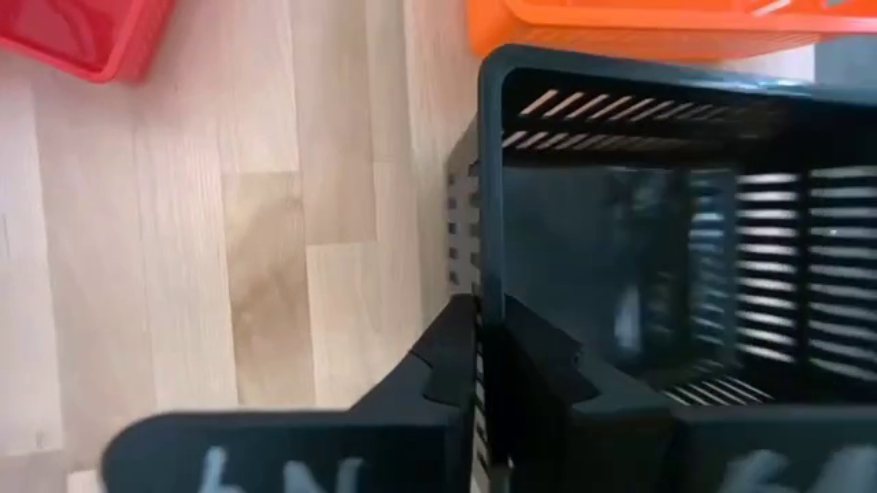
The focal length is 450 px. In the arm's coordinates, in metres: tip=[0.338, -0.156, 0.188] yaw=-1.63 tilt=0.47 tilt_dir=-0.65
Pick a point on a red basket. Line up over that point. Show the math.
Red basket: pixel (92, 36)
Spot straight below the gripper: (369, 283)
Offset right in the picture ≈ -0.160 m
Offset up in the picture ≈ 0.140 m
Picture right, in the arm's axes = (cos(yaw), sin(yaw)) = (cos(-1.63), sin(-1.63)) = (-0.059, -0.998)
Picture up, in the arm's axes = (-sin(yaw), cos(yaw)) = (0.998, -0.059)
Move = offset right · picture right + offset up · picture up = -0.160 · (-0.059, -0.998) + 0.140 · (0.998, -0.059) = (0.149, 0.151) m
Target = tip + move = (0.338, -0.156) + (0.149, 0.151) = (0.487, -0.005) m
Length of the move = √(0.149² + 0.151²) = 0.212 m
Lined up to begin with (within 0.02 m)? 0.212 ≥ 0.02, so no
